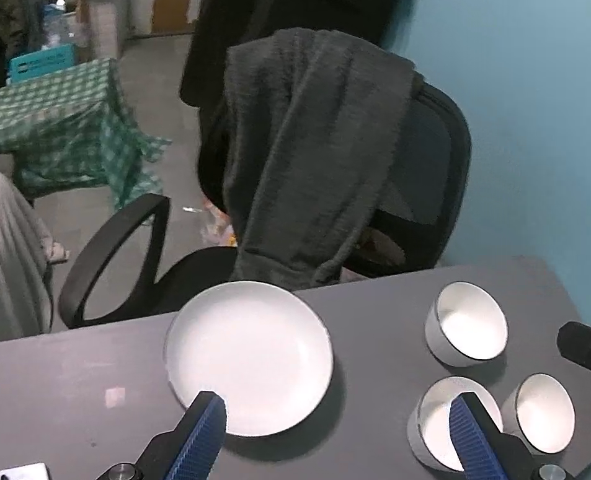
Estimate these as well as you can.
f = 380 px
Find the distance between the spot at (588, 21) and the camera. Answer in millimeters. Answer in JSON. -> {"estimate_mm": 416}
Locate the black office chair with one point. Answer in JSON. -> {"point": [438, 163]}
I need to know if the spot at (93, 160) is closer than 3000 mm to the camera. Answer in JSON. -> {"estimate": true}
Where in the image do you see a white plate, and how far from the camera (in millimeters)? Answer in JSON. -> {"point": [250, 357], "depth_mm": 388}
